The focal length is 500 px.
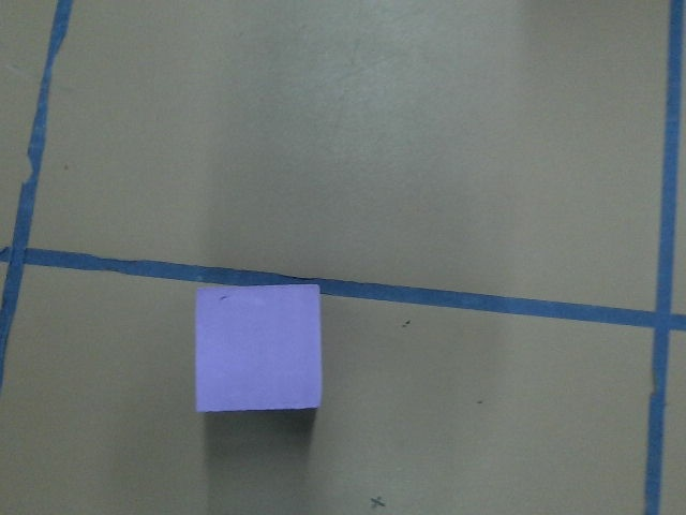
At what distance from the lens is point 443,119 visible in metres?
0.32

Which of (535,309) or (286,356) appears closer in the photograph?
(286,356)

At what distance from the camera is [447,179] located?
0.31 m

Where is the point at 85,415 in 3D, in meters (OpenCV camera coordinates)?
(-0.153, 0.094, 0.292)

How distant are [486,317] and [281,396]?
0.454ft

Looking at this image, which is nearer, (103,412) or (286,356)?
(286,356)

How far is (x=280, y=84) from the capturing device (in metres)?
0.32

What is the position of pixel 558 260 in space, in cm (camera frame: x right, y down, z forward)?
(13.4, 0.3, 31.0)

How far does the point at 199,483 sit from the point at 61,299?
137mm

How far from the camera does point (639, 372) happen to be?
30.5cm

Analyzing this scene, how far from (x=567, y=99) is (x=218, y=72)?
22.5 cm

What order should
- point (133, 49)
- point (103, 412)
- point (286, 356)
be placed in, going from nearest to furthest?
point (286, 356) → point (103, 412) → point (133, 49)

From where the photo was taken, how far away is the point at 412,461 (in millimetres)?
296

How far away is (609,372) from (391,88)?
0.22 metres

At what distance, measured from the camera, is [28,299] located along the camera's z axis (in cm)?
29.7

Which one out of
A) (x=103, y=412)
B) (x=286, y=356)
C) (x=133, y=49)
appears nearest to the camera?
(x=286, y=356)

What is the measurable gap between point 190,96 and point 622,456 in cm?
34.7

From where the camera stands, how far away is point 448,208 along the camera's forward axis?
0.31m

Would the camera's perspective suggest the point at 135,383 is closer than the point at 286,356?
No

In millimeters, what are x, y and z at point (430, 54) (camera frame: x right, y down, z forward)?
(56, -130, 320)

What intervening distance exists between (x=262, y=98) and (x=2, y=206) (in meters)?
0.17

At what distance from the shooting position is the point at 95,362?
11.62 inches

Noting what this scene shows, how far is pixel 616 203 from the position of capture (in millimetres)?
315
